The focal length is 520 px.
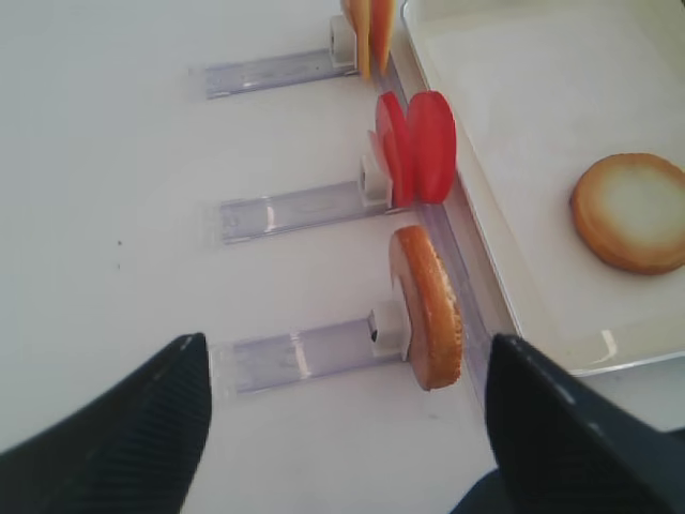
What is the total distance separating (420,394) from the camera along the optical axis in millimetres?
337

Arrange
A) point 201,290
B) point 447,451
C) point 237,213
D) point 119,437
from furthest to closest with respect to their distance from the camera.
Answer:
point 237,213 → point 201,290 → point 447,451 → point 119,437

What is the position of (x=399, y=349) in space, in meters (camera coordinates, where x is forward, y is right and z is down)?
(0.336, 0.036, 0.074)

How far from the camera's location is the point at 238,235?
39.7cm

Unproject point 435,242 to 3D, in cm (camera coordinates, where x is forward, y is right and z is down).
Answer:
(38.9, 6.8, 0.7)

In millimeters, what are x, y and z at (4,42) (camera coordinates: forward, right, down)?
(504, -324, -182)

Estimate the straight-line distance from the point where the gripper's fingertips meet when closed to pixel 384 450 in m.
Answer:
0.227

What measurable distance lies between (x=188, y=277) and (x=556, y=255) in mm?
268

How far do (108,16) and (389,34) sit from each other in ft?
0.944

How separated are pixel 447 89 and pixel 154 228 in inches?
10.80

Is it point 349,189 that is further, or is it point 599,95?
point 599,95

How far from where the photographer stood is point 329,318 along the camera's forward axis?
0.363 metres

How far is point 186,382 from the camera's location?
0.104 meters

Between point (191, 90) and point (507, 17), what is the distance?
30.5 cm

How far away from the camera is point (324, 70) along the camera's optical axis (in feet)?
1.571

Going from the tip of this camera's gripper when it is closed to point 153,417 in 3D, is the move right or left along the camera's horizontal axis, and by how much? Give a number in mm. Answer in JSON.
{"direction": "left", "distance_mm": 33}

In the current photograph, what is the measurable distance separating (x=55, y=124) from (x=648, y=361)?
1.592 feet

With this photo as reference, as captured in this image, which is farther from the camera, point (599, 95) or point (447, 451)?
point (599, 95)

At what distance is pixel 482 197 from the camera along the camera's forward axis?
40.9 centimetres

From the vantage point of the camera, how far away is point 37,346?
0.357m

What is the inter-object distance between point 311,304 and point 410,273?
111 mm

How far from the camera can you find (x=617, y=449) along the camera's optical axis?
0.072 meters

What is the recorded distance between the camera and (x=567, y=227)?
0.396m

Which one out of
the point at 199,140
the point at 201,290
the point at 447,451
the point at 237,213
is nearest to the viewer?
the point at 447,451

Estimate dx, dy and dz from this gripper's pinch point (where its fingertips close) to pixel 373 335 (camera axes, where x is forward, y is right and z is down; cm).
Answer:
(20.7, 1.7, 3.6)

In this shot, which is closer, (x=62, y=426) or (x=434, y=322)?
(x=62, y=426)

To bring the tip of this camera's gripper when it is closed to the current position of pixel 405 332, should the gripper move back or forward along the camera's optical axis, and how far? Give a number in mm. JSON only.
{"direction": "forward", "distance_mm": 191}
